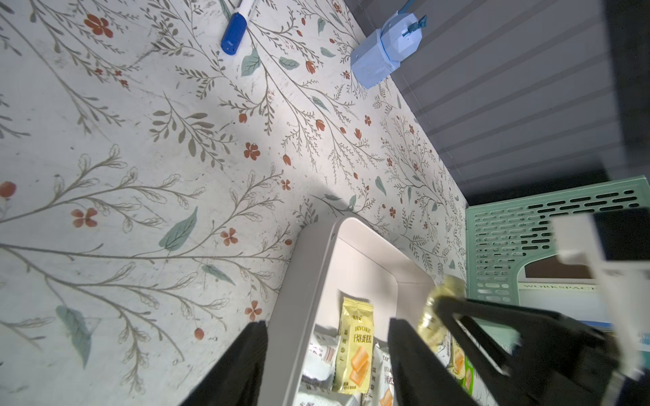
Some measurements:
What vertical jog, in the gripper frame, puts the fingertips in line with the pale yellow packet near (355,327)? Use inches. 5.3 inches down.
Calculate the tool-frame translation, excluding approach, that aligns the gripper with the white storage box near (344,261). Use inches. 0.9 inches right, 3.6 inches down.
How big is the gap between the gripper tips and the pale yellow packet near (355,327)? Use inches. 6.7 inches.
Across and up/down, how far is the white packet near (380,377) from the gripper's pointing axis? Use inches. 2.4 inches right, 7.1 inches down.
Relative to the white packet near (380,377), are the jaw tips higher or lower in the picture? Higher.
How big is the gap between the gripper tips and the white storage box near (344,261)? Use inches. 6.9 inches.
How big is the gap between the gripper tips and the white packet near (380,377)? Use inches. 8.1 inches.
